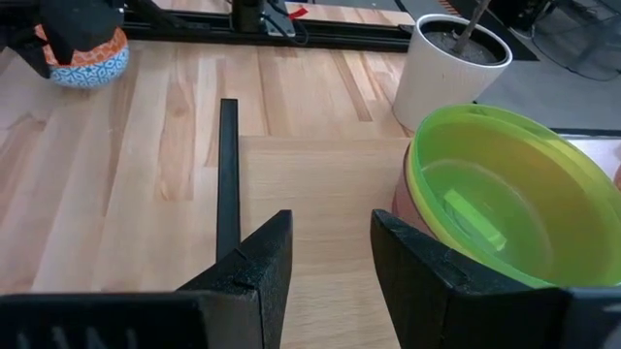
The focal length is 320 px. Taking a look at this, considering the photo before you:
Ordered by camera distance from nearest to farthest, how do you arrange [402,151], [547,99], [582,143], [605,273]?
[605,273] < [402,151] < [582,143] < [547,99]

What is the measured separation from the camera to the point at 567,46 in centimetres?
309.7

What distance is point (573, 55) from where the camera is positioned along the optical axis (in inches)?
119.53

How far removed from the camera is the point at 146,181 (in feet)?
1.202

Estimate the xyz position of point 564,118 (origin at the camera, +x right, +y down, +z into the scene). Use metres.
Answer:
(1.875, -0.411, 2.311)

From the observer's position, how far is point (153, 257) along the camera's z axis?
1.028ft

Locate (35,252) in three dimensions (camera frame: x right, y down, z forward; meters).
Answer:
(-0.260, 0.074, 0.298)

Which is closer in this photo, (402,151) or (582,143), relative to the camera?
(402,151)

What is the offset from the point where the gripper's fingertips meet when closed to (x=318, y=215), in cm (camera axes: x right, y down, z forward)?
(-0.5, 0.7, 9.0)

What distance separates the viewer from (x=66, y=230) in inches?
12.45

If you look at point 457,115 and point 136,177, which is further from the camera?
point 136,177

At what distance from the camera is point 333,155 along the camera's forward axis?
0.233 meters

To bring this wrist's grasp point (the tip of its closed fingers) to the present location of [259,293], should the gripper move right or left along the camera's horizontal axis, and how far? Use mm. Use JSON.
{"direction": "left", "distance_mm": 20}

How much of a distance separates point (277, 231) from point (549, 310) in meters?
0.061

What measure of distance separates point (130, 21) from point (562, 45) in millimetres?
3952

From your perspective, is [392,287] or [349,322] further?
[349,322]

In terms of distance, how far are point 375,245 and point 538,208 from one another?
0.521 feet

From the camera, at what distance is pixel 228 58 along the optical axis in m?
0.546

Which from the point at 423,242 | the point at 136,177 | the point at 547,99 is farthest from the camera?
the point at 547,99

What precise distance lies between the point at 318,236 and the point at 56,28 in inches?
13.65

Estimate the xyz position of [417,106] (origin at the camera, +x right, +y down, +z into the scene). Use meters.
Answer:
(0.160, -0.101, 0.469)

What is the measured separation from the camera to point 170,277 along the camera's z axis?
0.304 metres

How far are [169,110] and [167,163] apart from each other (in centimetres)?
10.0

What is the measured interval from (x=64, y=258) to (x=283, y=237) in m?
0.319

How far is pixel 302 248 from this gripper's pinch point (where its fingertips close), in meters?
0.080

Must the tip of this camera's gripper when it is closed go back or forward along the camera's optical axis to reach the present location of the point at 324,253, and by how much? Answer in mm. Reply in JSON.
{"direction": "forward", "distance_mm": 75}

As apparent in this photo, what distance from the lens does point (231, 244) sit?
5.74 inches
